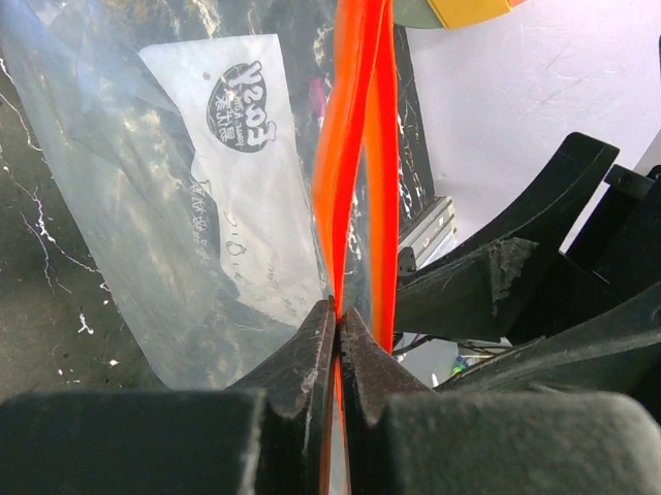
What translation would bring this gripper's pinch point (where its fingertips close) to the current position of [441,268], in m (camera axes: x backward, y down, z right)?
(-0.039, -0.011, 0.045)

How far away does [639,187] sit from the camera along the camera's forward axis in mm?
176

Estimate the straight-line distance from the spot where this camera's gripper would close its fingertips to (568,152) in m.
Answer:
0.129

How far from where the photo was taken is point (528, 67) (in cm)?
65.6

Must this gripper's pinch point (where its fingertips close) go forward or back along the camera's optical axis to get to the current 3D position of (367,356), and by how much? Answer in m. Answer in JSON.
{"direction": "back", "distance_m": 0.057}

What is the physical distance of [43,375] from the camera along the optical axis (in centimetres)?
27.5

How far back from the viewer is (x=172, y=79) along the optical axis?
311 millimetres

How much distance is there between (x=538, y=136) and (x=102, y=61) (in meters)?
0.623

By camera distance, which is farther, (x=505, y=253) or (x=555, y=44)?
(x=555, y=44)

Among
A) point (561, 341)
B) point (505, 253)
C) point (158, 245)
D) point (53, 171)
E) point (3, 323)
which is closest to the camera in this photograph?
point (561, 341)

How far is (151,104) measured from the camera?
0.302 meters

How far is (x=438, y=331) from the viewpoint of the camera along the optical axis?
20.0 cm

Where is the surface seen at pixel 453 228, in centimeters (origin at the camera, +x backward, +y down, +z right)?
(-84.3, -3.6, 23.5)

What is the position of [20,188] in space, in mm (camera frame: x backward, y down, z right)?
(-265, -35, -182)

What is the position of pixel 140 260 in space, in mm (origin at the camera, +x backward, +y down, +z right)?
(-311, 9, -131)

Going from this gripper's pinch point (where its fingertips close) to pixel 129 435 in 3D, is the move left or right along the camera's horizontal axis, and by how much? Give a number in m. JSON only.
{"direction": "left", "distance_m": 0.016}

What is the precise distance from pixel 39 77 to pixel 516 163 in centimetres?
66.4

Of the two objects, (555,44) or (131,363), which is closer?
(131,363)

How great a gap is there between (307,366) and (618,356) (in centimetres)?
11.3

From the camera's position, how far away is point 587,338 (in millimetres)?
135

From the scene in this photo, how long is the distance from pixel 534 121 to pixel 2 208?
682mm

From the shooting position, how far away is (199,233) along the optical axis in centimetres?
32.4

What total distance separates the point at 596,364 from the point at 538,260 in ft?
0.219

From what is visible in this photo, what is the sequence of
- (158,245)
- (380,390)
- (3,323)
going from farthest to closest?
(158,245)
(3,323)
(380,390)

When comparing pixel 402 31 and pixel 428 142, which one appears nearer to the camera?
pixel 402 31

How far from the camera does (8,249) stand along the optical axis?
26.0 centimetres
